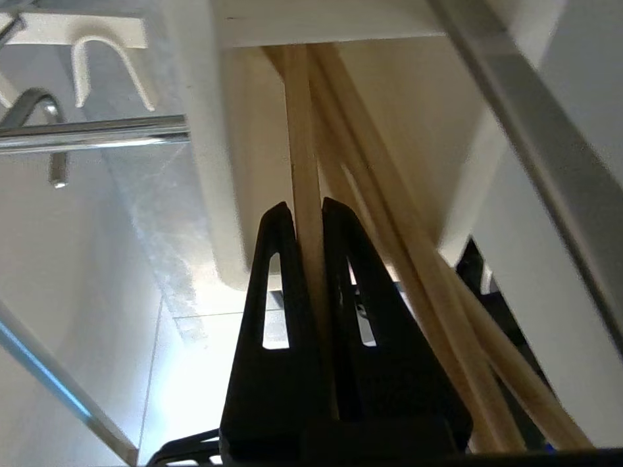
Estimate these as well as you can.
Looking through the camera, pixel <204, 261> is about 39.6 in away.
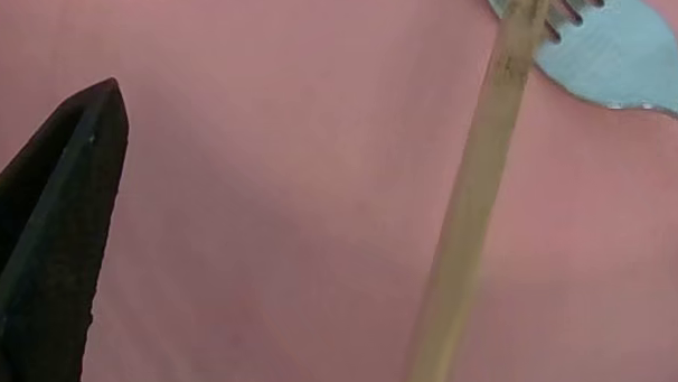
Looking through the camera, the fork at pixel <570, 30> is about 5.7 in away.
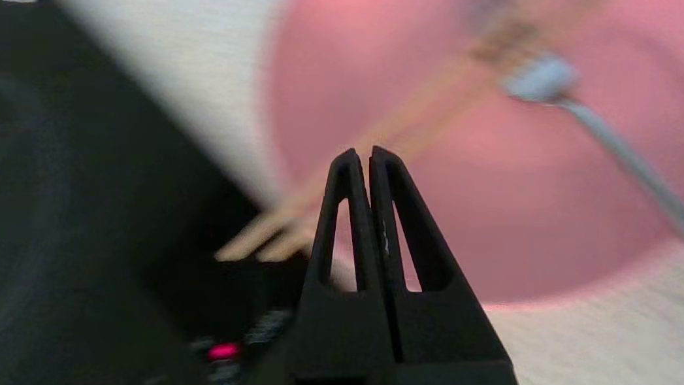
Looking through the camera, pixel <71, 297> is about 9.2 in away.
